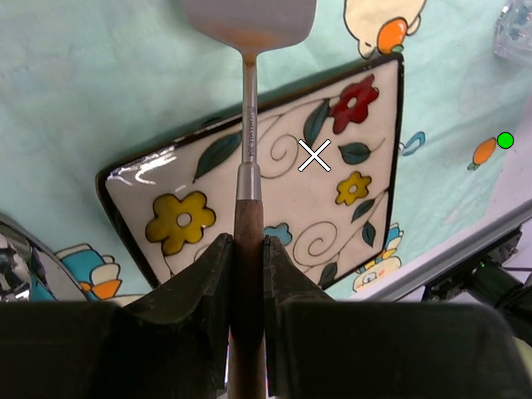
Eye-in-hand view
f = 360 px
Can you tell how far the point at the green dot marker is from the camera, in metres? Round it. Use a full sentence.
From where the picture was taken, the point at the green dot marker is about 0.40 metres away.
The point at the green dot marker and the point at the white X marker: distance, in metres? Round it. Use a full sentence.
The point at the green dot marker and the point at the white X marker sit about 0.28 metres from each other.
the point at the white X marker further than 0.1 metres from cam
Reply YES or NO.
YES
